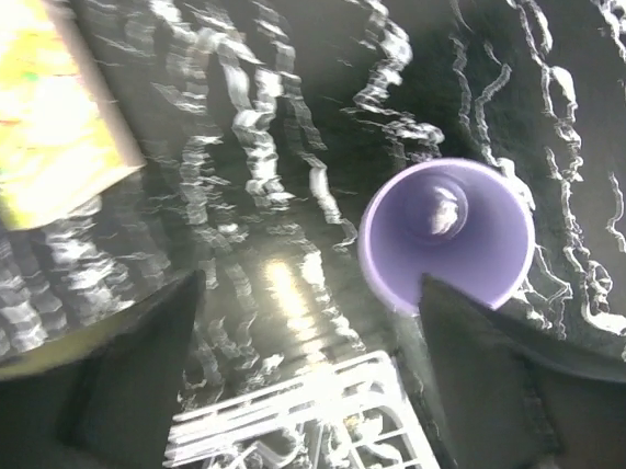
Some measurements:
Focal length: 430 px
> Depth estimate for the spot at (349, 243), please. (Unit: mm) No need to be exact. Digits only.
371
> Give an estimate of the distance between the spot at (349, 243) and the spot at (163, 357). (Unit: mm) No need to be exact. Digits only.
273
> Distance from camera to the spot at (7, 202): does it exceed 200 millimetres? Yes or no?
Yes
> What's the spatial distance between the spot at (7, 202) and the spot at (603, 286), in mm? No need to be exact. Digits only.
531
> Who's farther from the camera here, the spot at (603, 286) or the spot at (581, 465)?
spot at (603, 286)
> How far into the scene is the spot at (114, 439), counting from the camera, in mm? No need to be exact. Digits only.
82
> I'd like to know the distance between the spot at (114, 439) and the spot at (581, 465). (Unit: mm) No need to be exact. Digits only.
80
